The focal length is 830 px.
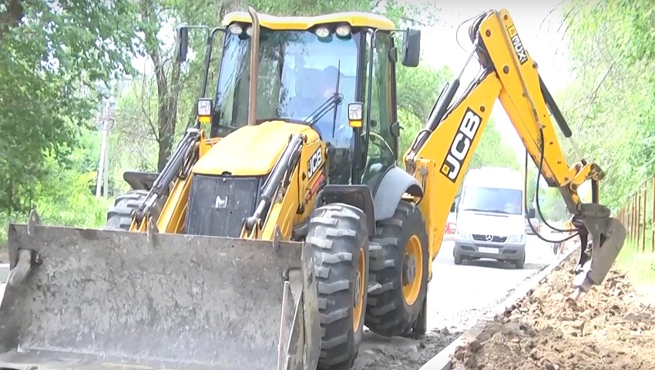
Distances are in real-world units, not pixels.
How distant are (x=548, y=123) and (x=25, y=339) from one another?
640 cm

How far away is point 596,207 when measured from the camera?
33.8 feet

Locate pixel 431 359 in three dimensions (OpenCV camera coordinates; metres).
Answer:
(0.86, 1.44, 6.88)

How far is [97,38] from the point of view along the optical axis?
15.3 m

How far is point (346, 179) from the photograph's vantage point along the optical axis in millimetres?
7398

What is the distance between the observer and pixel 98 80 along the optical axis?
15984mm

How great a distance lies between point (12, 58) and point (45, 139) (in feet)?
5.89

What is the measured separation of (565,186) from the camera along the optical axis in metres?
10.1

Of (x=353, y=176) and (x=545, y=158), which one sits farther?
(x=545, y=158)

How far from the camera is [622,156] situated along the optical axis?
1850cm

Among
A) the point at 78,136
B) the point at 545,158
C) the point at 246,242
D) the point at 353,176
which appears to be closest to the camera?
the point at 246,242

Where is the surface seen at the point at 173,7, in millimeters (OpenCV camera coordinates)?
(-3380, -3905, 18328)

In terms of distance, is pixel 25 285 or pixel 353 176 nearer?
pixel 25 285

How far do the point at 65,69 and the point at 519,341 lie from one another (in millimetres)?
10178

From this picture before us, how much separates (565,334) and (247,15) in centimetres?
457

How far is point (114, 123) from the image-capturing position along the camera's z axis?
21.7 meters

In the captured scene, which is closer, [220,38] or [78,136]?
[220,38]

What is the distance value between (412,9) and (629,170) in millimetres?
11455

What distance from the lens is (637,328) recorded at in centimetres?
930

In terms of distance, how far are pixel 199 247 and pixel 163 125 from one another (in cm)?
1394

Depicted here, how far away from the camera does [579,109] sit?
1767cm

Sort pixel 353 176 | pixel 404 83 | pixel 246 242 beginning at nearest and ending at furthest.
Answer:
pixel 246 242, pixel 353 176, pixel 404 83

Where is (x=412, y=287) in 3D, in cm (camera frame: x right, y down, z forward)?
(84, 101, 822)
